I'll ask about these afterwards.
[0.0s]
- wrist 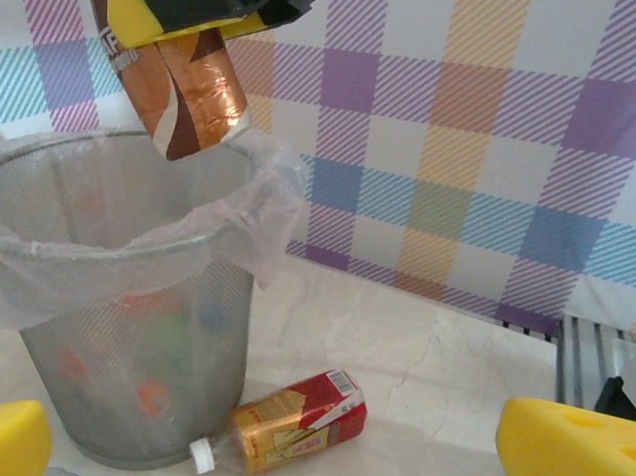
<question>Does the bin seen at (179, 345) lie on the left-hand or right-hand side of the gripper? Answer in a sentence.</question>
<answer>The bin seen at (179, 345) lies to the gripper's left.</answer>
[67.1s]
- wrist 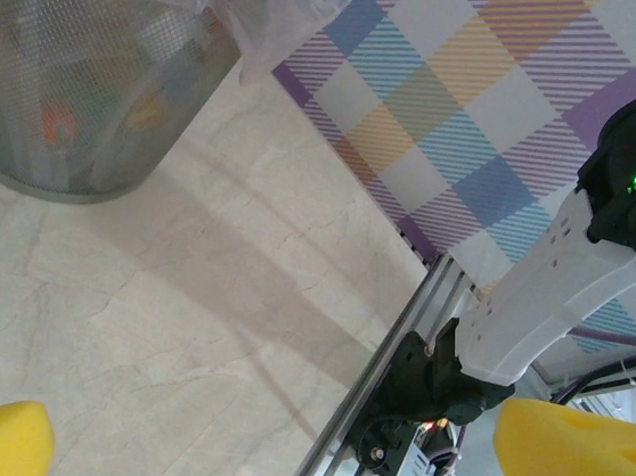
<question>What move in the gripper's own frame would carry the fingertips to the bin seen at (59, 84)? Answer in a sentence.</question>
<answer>The displacement from the fingertips to the bin seen at (59, 84) in the end-effector frame is 140 millimetres to the left, 45 millimetres up and 250 millimetres forward.</answer>
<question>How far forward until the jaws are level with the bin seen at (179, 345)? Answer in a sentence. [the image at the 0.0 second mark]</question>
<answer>Looking down the gripper's axis, the fingertips are behind the bin seen at (179, 345) by 234 millimetres.</answer>
